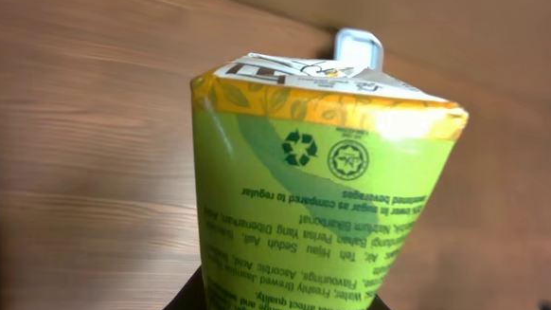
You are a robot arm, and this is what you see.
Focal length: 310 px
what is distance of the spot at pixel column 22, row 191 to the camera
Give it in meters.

0.397

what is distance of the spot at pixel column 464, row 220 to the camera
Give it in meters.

0.686

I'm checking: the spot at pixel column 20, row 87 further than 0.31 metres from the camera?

yes

